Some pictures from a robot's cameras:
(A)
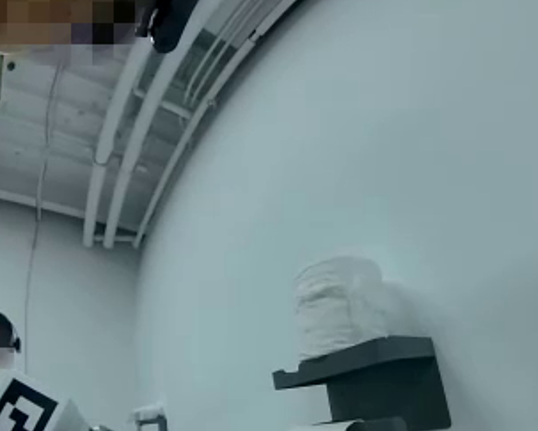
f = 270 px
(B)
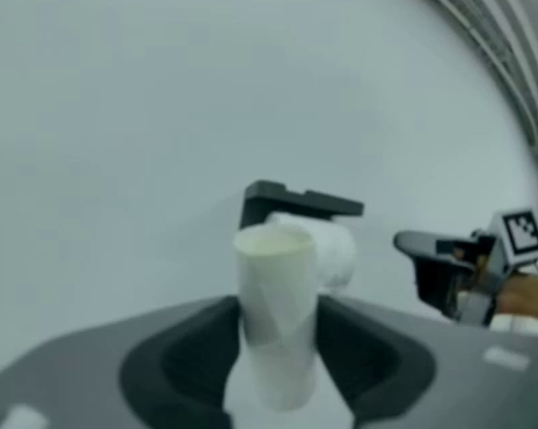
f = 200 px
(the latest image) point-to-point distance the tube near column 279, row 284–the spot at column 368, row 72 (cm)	56.6
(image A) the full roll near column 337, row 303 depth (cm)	23.7
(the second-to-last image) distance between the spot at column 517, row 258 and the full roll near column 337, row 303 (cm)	18.2
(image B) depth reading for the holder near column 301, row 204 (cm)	25.1
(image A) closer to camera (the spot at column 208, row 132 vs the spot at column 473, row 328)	spot at column 473, row 328
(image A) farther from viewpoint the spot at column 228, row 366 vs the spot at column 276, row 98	spot at column 276, row 98
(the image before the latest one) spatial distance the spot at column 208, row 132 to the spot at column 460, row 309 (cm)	147.5
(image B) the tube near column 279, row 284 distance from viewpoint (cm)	8.2
